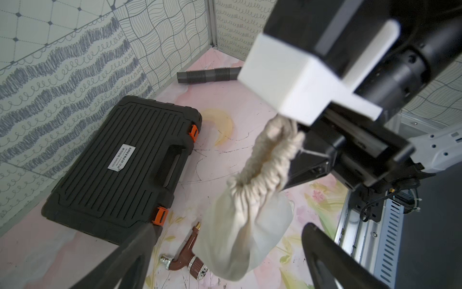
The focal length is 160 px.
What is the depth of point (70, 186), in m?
0.39
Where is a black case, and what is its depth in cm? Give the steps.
Location: (112, 175)
Edge pixels: (90, 141), (172, 201)
Apparent size = sqrt((172 - 90)^2 + (201 - 141)^2) = 102 px
True size: about 28.5 cm
Depth = focal length * true size / apparent size = 160 * 28.5 / 102 = 44.7 cm
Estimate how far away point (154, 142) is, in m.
0.45
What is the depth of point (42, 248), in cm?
40.0
